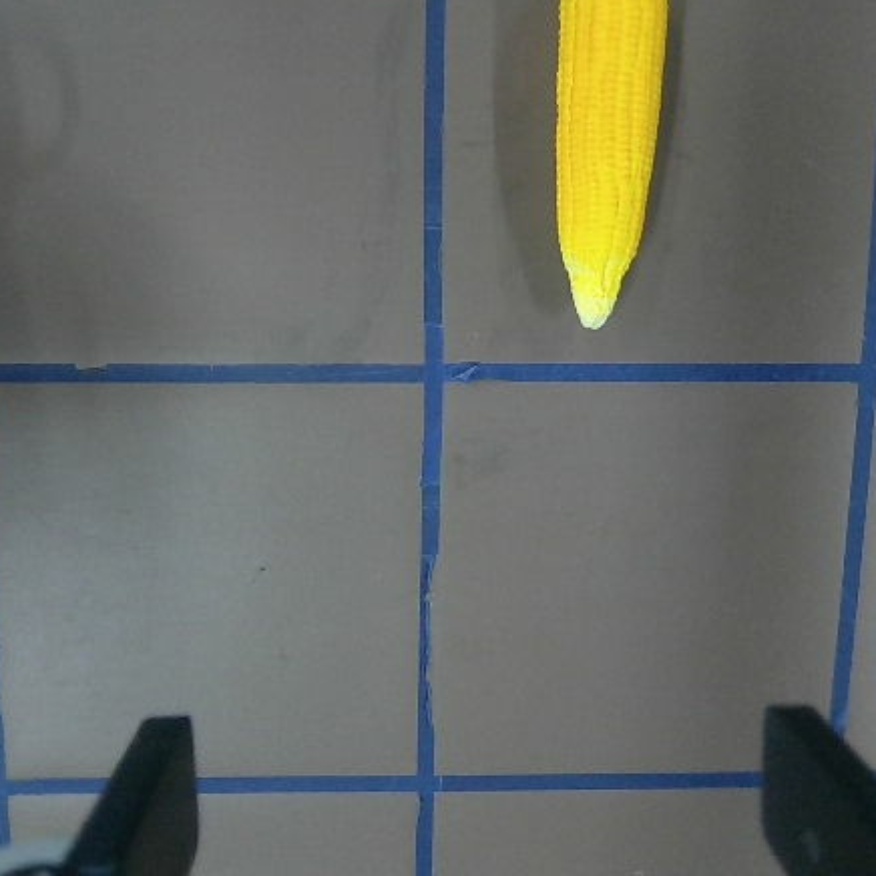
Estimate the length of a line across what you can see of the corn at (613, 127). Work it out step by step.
True size ≈ 5.0 cm
Endpoints: (555, 124), (659, 130)
Apparent size = √((659 - 555)² + (130 - 124)²) = 104 px
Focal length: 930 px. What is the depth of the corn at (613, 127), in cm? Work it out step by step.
Depth = focal length · true size / apparent size = 930 · 5.0 / 104 = 44.7 cm
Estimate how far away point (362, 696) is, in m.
0.533
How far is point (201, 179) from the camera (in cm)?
48.4
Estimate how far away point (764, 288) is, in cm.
50.1
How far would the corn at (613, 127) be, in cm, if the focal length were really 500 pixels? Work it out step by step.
Depth = focal length · true size / apparent size = 500 · 5.0 / 104 = 24.0 cm
